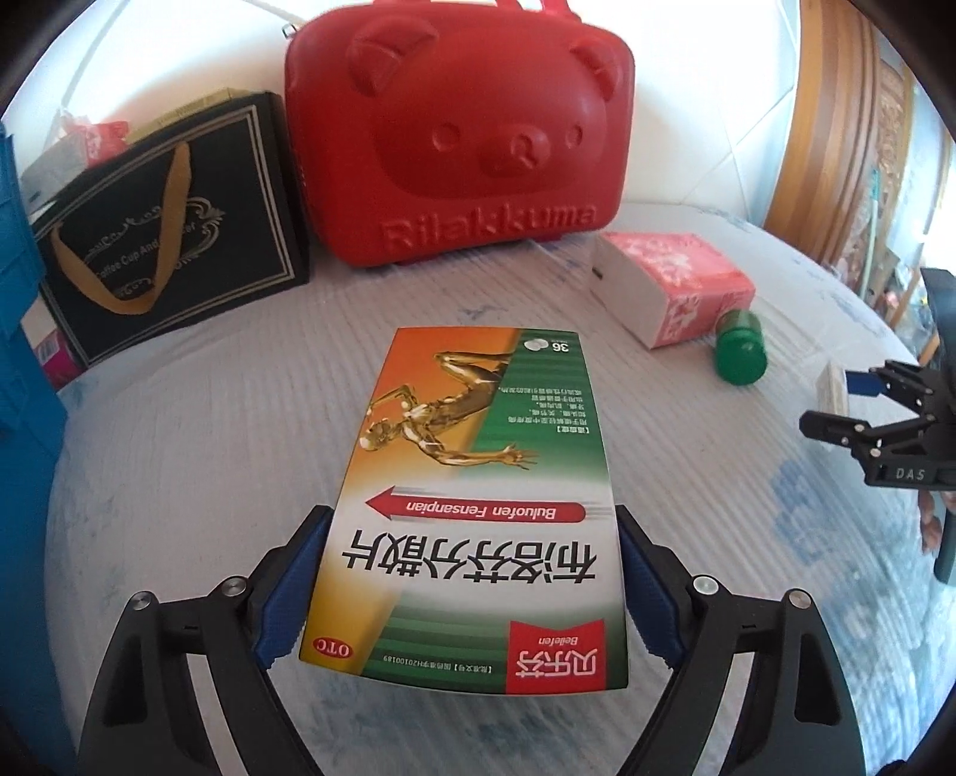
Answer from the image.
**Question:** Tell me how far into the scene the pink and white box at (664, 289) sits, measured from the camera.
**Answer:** Somewhere near 199 millimetres.

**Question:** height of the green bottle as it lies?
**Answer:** I'd say 40 millimetres.

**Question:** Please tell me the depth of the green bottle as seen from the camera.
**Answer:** It's roughly 198 millimetres from the lens.

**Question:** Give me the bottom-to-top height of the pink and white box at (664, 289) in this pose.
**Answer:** Its top is 52 millimetres up.

